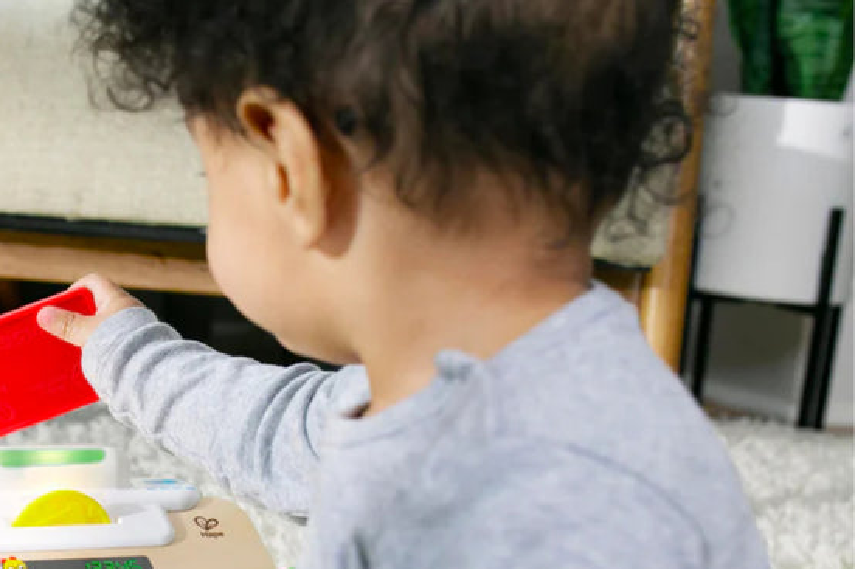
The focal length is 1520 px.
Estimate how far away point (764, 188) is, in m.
1.80
